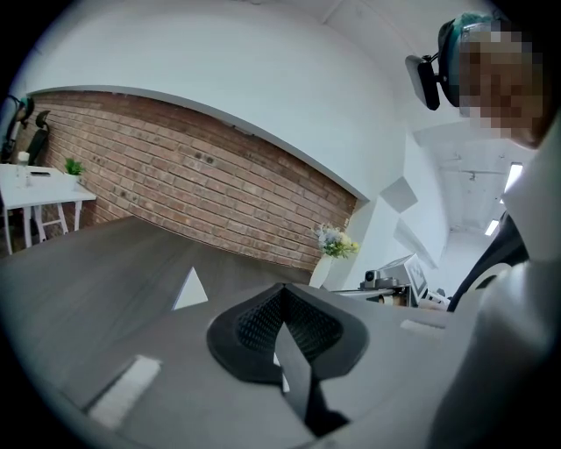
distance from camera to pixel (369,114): 75 centimetres.
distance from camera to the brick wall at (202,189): 64 centimetres.
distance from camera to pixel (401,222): 109 centimetres.
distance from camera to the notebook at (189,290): 20 centimetres.
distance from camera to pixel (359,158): 77 centimetres.
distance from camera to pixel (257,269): 66 centimetres.
